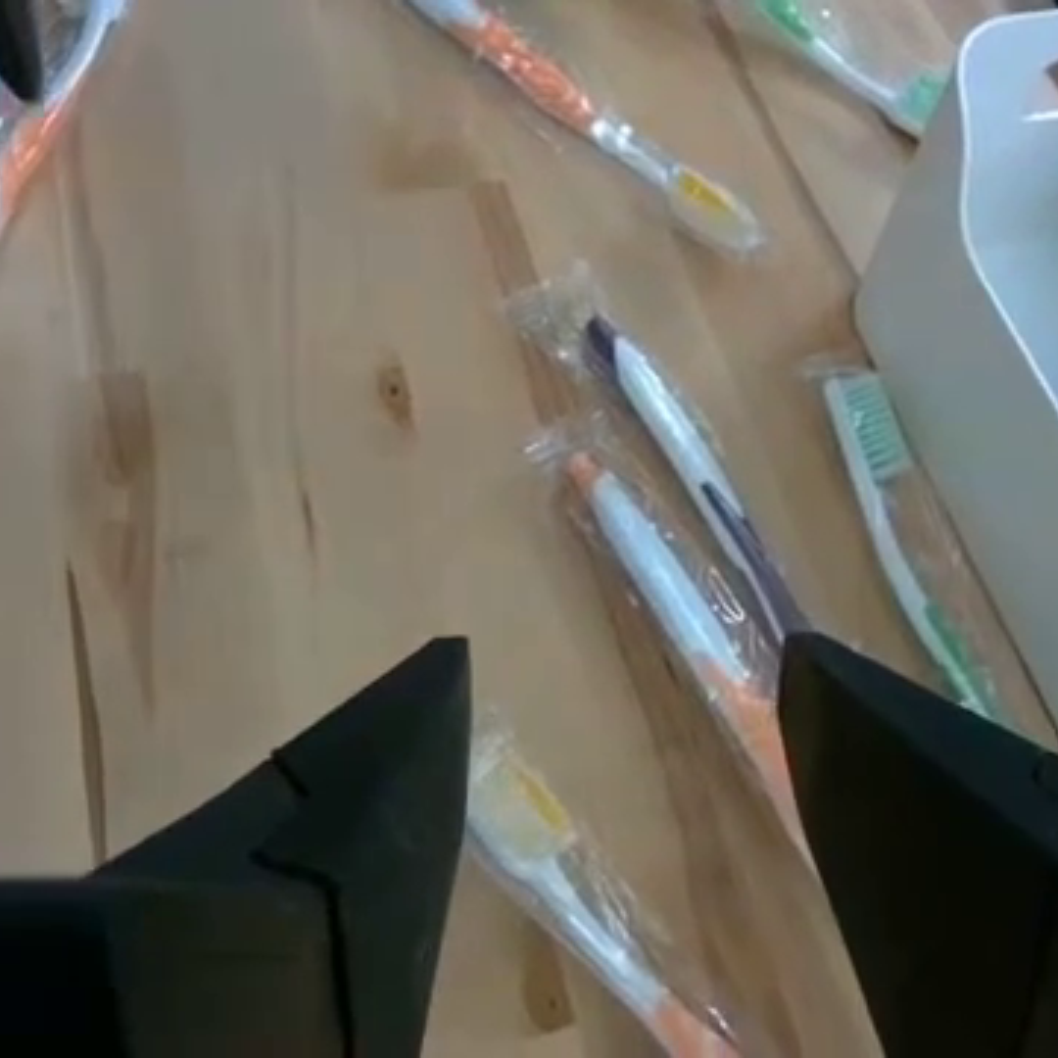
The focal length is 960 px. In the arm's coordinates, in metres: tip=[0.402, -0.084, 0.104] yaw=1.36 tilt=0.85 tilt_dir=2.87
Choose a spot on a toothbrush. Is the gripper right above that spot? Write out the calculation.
Toothbrush: pixel (715, 216)
Where the gripper would land: (572, 838)
Offset right in the picture ≈ 0.042 m
Offset up in the picture ≈ 0.174 m
Picture right, in the arm's axes = (cos(yaw), sin(yaw)) = (cos(1.36), sin(1.36)) = (0.209, 0.978)
Picture up, in the arm's axes = (-sin(yaw), cos(yaw)) = (-0.978, 0.209)
Move = offset right * picture right + offset up * picture up = 0.042 * (0.209, 0.978) + 0.174 * (-0.978, 0.209) = (-0.161, 0.077) m
New position = tip + move = (0.402, -0.084) + (-0.161, 0.077) = (0.241, -0.007) m
Length of the move = sqrt((-0.161)^2 + 0.077^2) = 0.178 m
Lined up (within 0.02 m)? 0.178 >= 0.02, so no
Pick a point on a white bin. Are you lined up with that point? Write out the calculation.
White bin: pixel (983, 312)
Where the gripper would land: (572, 838)
Offset right in the picture ≈ 0.090 m
Offset up in the picture ≈ 0.108 m
Picture right, in the arm's axes = (cos(yaw), sin(yaw)) = (cos(1.36), sin(1.36)) = (0.209, 0.978)
Picture up, in the arm's axes = (-sin(yaw), cos(yaw)) = (-0.978, 0.209)
Move = offset right * picture right + offset up * picture up = 0.090 * (0.209, 0.978) + 0.108 * (-0.978, 0.209) = (-0.087, 0.111) m
New position = tip + move = (0.402, -0.084) + (-0.087, 0.111) = (0.315, 0.027) m
Length of the move = sqrt((-0.087)^2 + 0.111^2) = 0.141 m
Lined up (within 0.02 m)? 0.141 >= 0.02, so no
